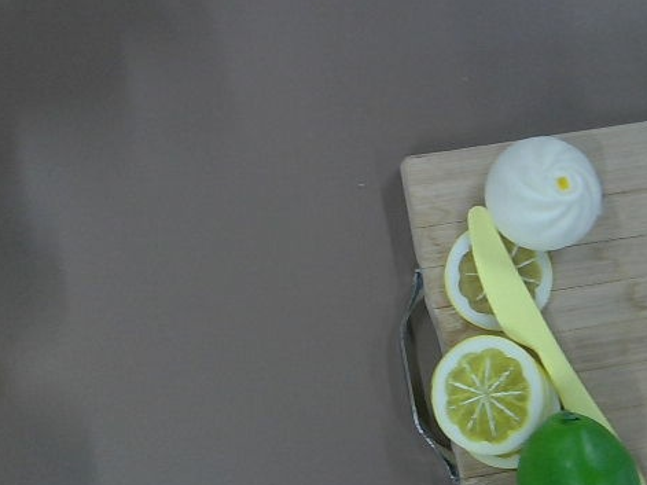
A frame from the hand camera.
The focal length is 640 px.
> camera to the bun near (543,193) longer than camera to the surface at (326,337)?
No.
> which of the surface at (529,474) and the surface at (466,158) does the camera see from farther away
The surface at (466,158).
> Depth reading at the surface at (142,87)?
0.39 m.
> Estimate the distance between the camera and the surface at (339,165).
0.37 m.
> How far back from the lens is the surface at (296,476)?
0.36 m.
